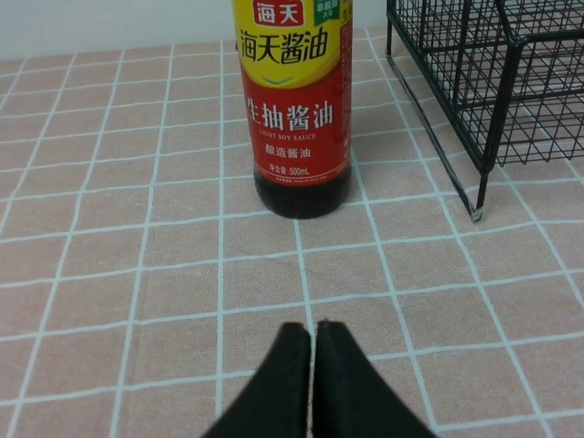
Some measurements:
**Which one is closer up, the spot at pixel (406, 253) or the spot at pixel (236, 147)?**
The spot at pixel (406, 253)

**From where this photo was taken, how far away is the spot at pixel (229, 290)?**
33.6 cm

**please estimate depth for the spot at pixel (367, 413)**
7.9 cm

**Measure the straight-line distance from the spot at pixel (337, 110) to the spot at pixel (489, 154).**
9.7 cm

